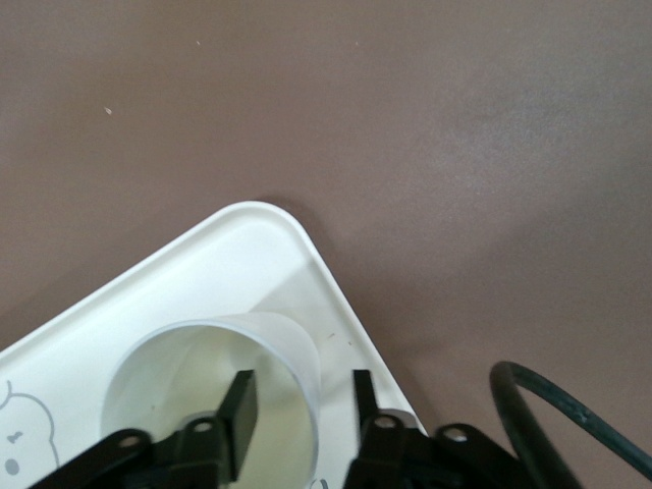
[request] Relative to point [356, 472], how far back does point [33, 375] sit, in cm?
[reply] Point [33, 375] is farther by 14.1cm.
[request] distance from camera to the cup at pixel [183, 367], in cm?
[reply] Estimated at 18.3cm.
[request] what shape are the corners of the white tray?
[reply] the corner in view is rounded.
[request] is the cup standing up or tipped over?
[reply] it's standing upright.
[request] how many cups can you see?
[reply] there's just one cup.
